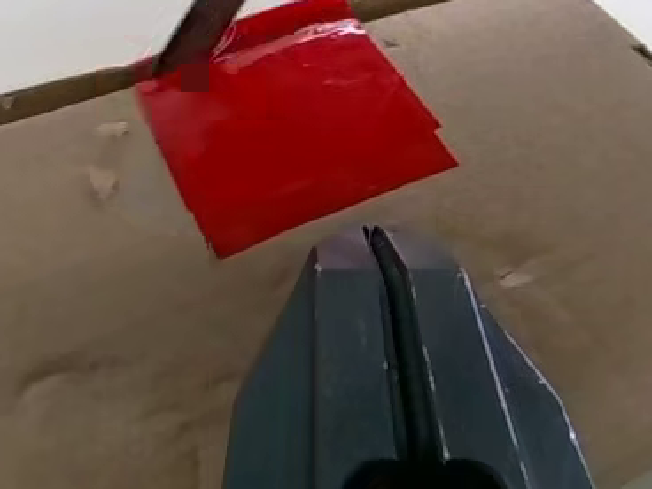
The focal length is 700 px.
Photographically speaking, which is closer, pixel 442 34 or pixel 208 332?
pixel 208 332

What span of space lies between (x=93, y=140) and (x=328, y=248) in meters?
0.050

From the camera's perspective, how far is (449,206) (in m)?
0.111

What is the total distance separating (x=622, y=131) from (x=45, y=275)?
98mm

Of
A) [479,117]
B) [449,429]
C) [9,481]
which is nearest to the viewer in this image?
[449,429]

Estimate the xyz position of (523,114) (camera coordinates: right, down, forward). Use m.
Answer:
(0.035, -0.023, 0.125)

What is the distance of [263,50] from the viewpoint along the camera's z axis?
13.0cm

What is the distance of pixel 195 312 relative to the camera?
0.099m

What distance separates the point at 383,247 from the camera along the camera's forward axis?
0.093 meters

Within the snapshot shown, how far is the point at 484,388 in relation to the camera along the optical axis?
6.5 centimetres

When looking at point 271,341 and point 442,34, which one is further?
point 442,34

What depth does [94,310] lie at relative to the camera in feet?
0.324

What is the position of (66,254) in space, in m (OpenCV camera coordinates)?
(-0.039, 0.001, 0.104)

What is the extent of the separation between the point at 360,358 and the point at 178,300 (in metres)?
0.041

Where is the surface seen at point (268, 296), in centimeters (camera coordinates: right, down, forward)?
(-0.8, 0.7, 10.2)

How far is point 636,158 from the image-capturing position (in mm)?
119

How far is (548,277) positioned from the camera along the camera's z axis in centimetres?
10.5

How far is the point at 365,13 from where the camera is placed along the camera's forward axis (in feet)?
0.459

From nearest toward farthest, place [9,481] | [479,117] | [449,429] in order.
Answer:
[449,429] < [9,481] < [479,117]

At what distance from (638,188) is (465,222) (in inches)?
1.20

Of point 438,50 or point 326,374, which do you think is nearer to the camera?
point 326,374

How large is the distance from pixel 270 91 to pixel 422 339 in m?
0.070
